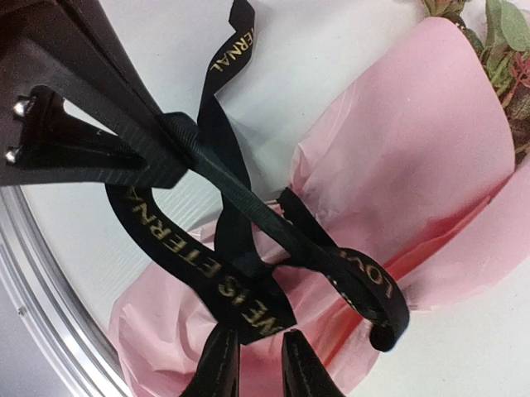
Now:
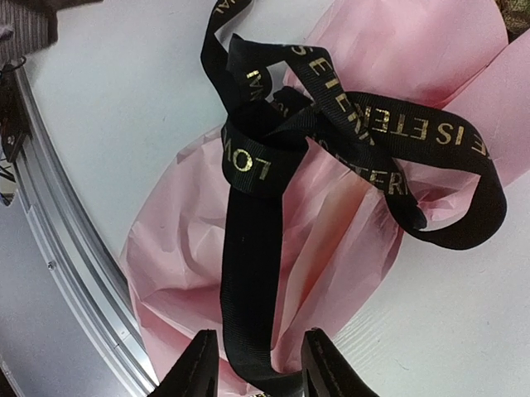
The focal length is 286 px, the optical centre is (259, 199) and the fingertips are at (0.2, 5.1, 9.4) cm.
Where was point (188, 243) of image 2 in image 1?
[186, 335]
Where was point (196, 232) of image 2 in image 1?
[195, 327]
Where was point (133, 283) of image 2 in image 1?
[128, 363]
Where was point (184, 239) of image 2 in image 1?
[182, 332]
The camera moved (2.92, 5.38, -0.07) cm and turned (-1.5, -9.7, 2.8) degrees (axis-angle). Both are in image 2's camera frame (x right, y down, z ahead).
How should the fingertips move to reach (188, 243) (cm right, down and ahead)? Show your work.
Match in image 1: (186, 335)
Lens distortion: too large to triangulate
Depth by eye ≈ 16.4 cm
Right of the camera = (x - centre x) × depth / focal length = (188 - 259) × 16.4 / 286 = -4.1 cm
Down from the camera = (y - centre y) × depth / focal length = (243 - 199) × 16.4 / 286 = 2.5 cm
From the fingertips = (right, down, depth) - fingertips = (-4.1, 2.5, 16.4) - (0.2, 5.1, 9.4) = (-4.3, -2.6, 7.0) cm
If I closed now, would that point be between the fingertips? no
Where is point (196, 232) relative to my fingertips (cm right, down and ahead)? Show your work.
Match in image 1: (195, 327)
Lens distortion: too large to triangulate
Depth by eye ≈ 16.3 cm
Right of the camera = (x - centre x) × depth / focal length = (196 - 259) × 16.3 / 286 = -3.6 cm
Down from the camera = (y - centre y) × depth / focal length = (232 - 199) × 16.3 / 286 = 1.9 cm
From the fingertips = (right, down, depth) - fingertips = (-3.6, 1.9, 16.3) - (0.2, 5.1, 9.4) = (-3.8, -3.2, 6.9) cm
If I closed now, would that point be between the fingertips? no
